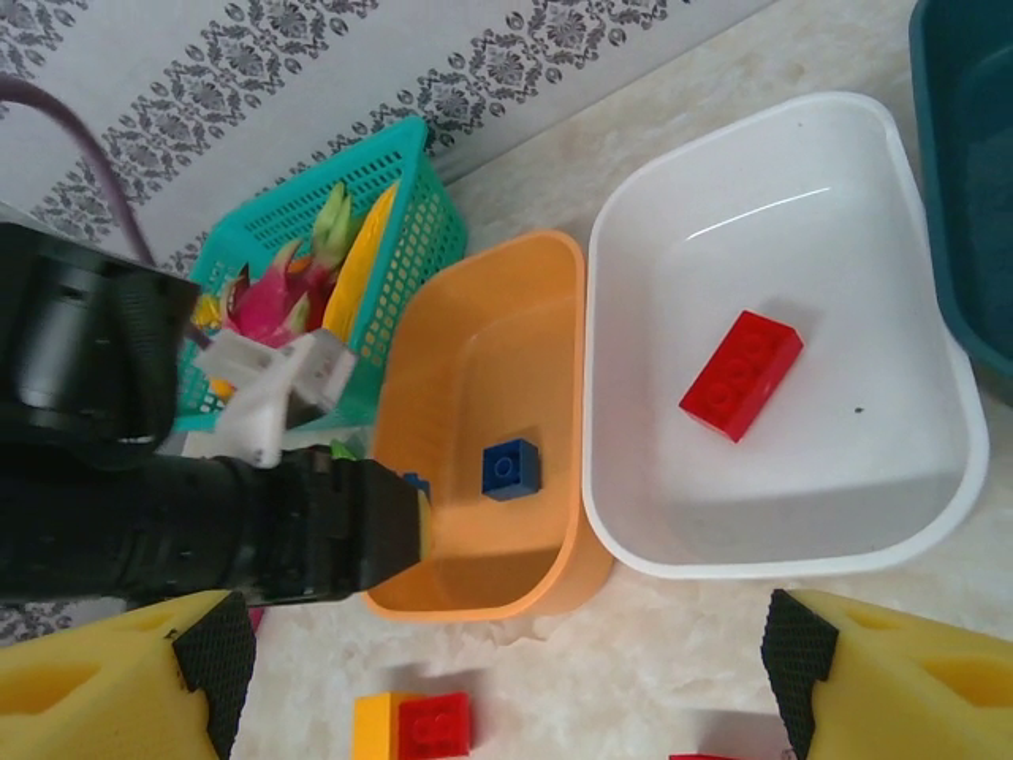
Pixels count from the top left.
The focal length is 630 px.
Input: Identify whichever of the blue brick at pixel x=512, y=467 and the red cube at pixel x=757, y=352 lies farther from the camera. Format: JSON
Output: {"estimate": "blue brick"}
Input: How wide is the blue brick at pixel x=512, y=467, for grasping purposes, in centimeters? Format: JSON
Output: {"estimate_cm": 3.7}
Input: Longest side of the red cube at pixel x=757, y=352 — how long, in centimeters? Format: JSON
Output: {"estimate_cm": 6.4}
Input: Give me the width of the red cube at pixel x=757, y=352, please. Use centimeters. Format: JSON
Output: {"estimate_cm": 3.5}
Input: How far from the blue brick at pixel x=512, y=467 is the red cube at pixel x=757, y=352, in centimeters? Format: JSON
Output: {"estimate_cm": 15.9}
